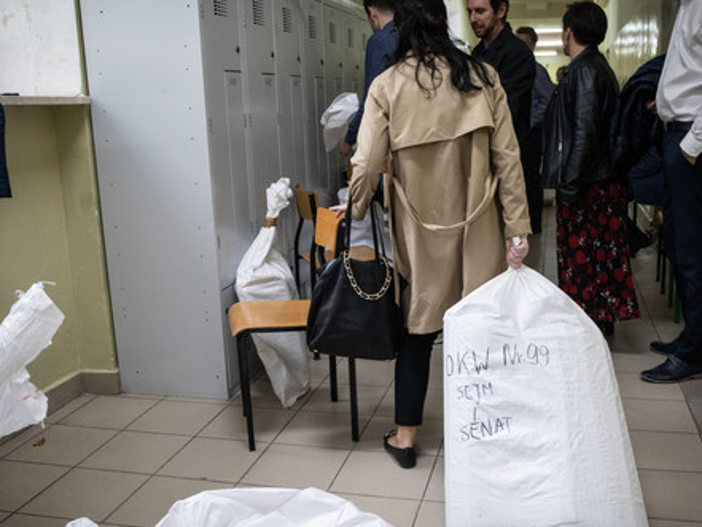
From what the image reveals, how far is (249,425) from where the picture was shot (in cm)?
274

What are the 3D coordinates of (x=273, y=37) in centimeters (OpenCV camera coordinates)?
(-37, -107, 372)

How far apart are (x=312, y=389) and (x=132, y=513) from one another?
114cm

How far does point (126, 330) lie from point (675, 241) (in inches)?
91.7

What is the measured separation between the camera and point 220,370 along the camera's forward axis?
10.6 feet

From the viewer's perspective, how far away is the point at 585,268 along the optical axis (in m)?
3.60

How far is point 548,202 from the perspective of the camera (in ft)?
29.5

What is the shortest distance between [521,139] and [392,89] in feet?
4.85

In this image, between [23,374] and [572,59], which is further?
[572,59]

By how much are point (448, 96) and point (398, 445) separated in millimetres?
1175

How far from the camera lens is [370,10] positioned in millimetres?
3842

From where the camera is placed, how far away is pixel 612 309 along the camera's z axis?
3584 mm

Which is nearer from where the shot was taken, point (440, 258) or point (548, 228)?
point (440, 258)

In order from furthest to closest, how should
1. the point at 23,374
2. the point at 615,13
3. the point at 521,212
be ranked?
the point at 615,13
the point at 521,212
the point at 23,374

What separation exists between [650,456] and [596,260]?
47.3 inches

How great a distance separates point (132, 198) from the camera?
320 cm

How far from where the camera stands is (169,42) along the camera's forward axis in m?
3.03

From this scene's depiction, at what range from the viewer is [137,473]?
8.61 feet

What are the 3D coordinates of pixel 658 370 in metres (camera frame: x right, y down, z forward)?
(1.30, 0.45, 3.25)

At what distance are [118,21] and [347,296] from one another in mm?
1503

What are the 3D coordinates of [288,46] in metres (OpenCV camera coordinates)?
(-0.31, -1.09, 3.92)

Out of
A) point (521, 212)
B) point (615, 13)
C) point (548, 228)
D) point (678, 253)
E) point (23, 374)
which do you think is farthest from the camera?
point (615, 13)
